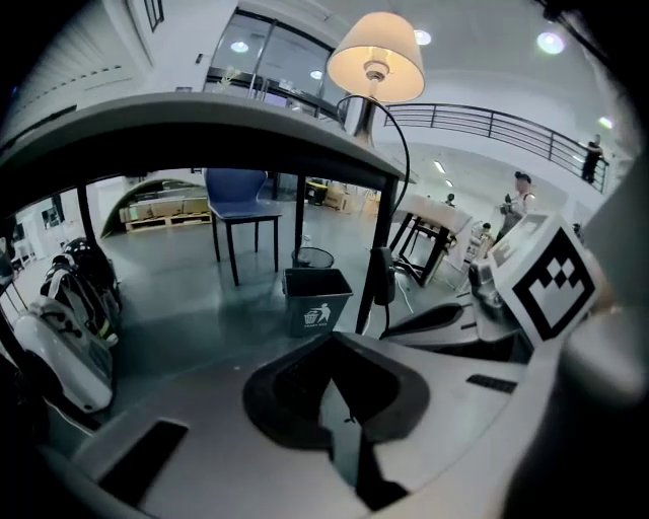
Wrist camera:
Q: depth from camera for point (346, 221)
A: Maybe 2974 mm.
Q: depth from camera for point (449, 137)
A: Maybe 2583 mm.
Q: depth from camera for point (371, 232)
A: Maybe 2620 mm.
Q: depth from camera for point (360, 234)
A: Maybe 2366 mm.
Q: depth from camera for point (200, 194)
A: Maybe 1466 mm.
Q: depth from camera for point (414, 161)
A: Maybe 4400 mm.
